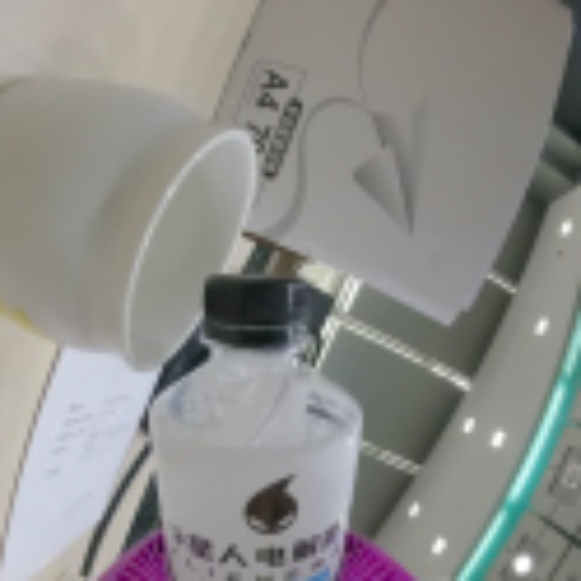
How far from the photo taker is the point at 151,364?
0.396 feet

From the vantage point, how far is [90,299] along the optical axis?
0.282 ft

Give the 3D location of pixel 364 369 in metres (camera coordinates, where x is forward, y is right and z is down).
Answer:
(5.042, 0.955, 0.977)

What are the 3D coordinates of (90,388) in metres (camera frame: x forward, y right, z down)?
(0.263, -0.145, 0.066)

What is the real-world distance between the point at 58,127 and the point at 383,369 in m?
5.189

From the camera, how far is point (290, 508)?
0.269ft

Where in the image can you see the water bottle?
[253,518]

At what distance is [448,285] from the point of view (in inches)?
10.63

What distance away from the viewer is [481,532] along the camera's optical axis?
2834mm

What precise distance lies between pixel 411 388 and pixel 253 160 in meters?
5.255

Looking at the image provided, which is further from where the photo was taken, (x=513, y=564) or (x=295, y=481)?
(x=513, y=564)

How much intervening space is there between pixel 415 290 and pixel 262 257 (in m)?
1.378

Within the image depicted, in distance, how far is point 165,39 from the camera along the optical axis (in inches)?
6.92

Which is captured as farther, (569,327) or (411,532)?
(411,532)

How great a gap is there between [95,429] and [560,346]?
398.5 cm

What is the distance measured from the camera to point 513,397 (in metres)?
3.632

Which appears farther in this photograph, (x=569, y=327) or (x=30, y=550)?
(x=569, y=327)

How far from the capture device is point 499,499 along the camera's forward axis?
2.895 m
